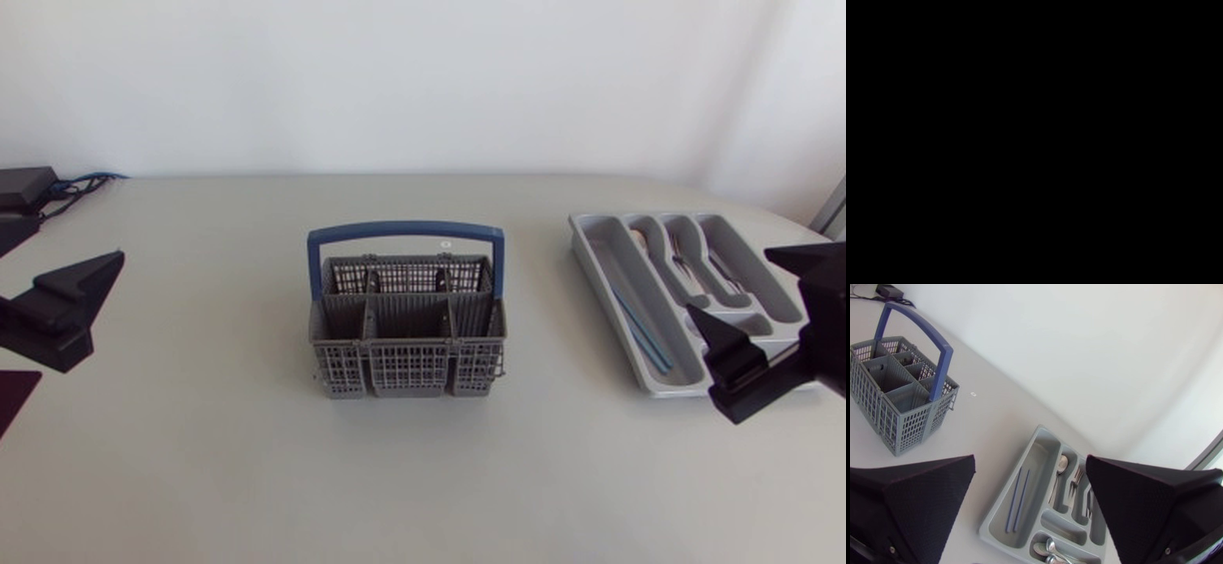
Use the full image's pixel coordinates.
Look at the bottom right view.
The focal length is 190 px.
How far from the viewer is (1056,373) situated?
0.73m

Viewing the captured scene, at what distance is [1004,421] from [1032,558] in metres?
0.39

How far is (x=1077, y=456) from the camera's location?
0.53 metres

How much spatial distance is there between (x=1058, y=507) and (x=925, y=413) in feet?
1.12

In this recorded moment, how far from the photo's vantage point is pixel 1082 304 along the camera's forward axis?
1.930 feet

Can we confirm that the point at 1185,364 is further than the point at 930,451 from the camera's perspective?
Yes

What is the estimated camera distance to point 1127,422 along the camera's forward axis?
733mm

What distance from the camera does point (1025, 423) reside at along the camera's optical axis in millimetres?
605

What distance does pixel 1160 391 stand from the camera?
63.8 centimetres

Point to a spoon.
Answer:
(1060,466)

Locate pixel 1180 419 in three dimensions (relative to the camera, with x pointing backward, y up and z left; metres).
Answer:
(-0.651, 0.008, -0.651)

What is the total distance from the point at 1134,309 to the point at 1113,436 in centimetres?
54.8

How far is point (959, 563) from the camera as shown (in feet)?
0.69

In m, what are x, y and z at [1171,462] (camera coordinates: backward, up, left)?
(-0.742, -0.207, -0.683)

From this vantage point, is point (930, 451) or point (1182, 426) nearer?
point (930, 451)

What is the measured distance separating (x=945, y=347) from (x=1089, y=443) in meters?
0.71

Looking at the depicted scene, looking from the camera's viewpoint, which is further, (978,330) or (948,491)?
(978,330)

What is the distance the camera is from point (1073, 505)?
1.479 feet
